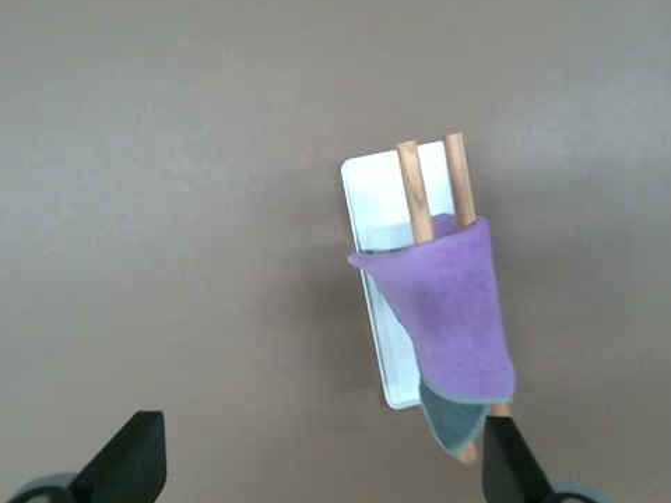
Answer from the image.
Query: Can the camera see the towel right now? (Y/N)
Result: Y
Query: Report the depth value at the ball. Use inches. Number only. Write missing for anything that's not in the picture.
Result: missing
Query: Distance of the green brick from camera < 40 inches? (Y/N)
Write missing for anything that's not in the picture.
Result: missing
